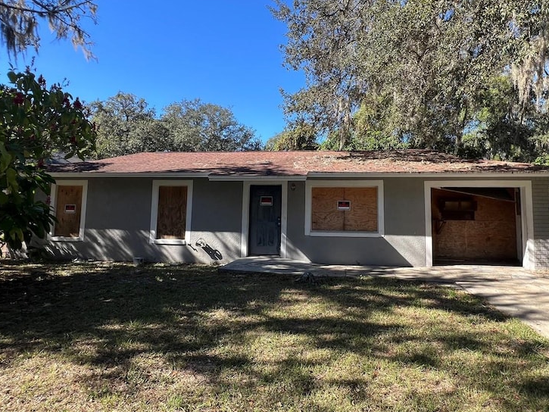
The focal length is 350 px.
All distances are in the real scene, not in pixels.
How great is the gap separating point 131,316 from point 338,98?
9.26 m

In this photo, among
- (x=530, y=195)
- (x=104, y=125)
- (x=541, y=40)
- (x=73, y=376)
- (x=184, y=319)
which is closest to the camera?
(x=73, y=376)

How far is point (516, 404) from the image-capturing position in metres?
2.50

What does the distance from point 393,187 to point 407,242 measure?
1.37m

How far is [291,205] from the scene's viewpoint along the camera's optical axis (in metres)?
8.87

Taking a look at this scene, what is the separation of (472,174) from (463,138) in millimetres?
10570

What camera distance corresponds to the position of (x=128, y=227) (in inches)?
379

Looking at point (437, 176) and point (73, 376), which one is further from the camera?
point (437, 176)

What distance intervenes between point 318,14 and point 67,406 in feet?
36.7

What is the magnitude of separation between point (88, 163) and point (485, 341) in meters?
11.0

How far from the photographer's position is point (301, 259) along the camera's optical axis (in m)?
8.68

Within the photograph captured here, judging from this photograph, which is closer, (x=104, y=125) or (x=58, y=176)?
(x=58, y=176)

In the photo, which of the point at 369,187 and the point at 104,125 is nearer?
the point at 369,187

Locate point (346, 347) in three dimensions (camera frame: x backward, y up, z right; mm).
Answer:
(-3597, -1443, 755)

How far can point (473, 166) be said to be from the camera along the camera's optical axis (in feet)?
25.5

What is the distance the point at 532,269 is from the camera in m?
7.42

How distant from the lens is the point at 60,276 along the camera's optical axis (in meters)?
7.41

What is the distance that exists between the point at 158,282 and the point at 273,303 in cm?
269

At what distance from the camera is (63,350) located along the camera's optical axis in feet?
12.2

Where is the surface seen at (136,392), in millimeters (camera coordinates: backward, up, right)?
(-2898, -1445, -1055)

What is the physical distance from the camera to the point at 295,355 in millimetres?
3453

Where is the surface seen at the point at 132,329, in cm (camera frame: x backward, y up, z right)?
(-430, -142, -163)

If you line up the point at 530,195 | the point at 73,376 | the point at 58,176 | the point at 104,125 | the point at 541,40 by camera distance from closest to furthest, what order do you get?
the point at 73,376
the point at 541,40
the point at 530,195
the point at 58,176
the point at 104,125
